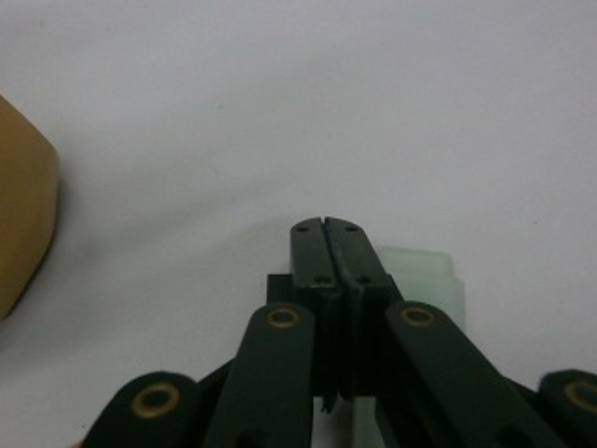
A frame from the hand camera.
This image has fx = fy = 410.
From this vantage point, how far off is the surface at [441, 346]? Tell me briefly. The surface at [441, 346] lies at roughly 6.4 centimetres from the camera.
From this vantage point, how far off is the surface at [127, 196]? Tell me briefly. The surface at [127, 196] lies at roughly 12.3 centimetres from the camera.
From this vantage point, how far off is the surface at [277, 88]? Tell me briefly. The surface at [277, 88] lies at roughly 14.0 centimetres from the camera.
From this vantage point, how far off is the surface at [405, 45]? Tell me briefly. The surface at [405, 45] lies at roughly 14.9 centimetres from the camera.
From this vantage point, how far off is the surface at [355, 155]? Tell me briefly. The surface at [355, 155] lies at roughly 13.1 centimetres from the camera.
From this vantage point, how far off is the surface at [351, 53]? Tell me briefly. The surface at [351, 53] lies at roughly 14.7 centimetres from the camera.
How far from the camera would you say the surface at [562, 387] is? Tell me briefly. From where the picture was taken, the surface at [562, 387] is about 5.7 centimetres away.
How far from the surface at [562, 387] is the surface at [277, 88]? Tell me briefly. The straight-line distance between the surface at [277, 88] and the surface at [562, 387] is 11.7 centimetres.
